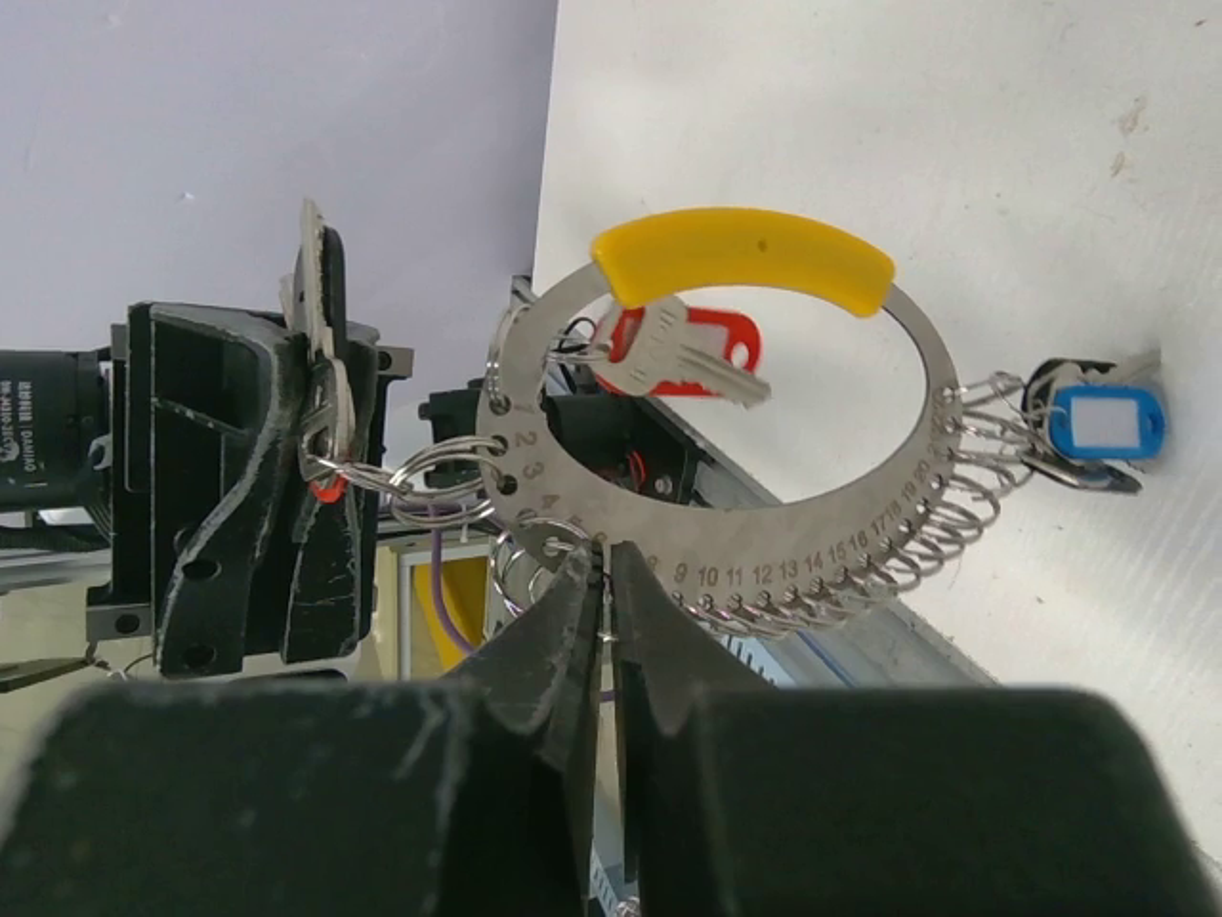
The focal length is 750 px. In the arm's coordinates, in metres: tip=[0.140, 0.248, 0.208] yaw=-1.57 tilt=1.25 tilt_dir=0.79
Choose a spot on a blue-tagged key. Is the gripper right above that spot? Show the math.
Blue-tagged key: pixel (1096, 421)
Spot straight below the gripper: (1175, 482)
Offset right in the image ≈ -0.009 m
Offset up in the image ≈ 0.020 m
Image right, in the arm's axes = (cos(yaw), sin(yaw)) = (cos(-1.57), sin(-1.57)) = (0.001, -1.000)
Image up, in the arm's axes = (-sin(yaw), cos(yaw)) = (1.000, 0.001)
Move = offset right × image right + offset up × image up = -0.009 × (0.001, -1.000) + 0.020 × (1.000, 0.001) = (0.020, 0.009) m
Goal = tip + move = (0.140, 0.248) + (0.020, 0.009) = (0.160, 0.257) m
Distance to move = √(0.020² + 0.009²) = 0.022 m
Lined up (within 0.02 m)? 0.022 ≥ 0.02, so no
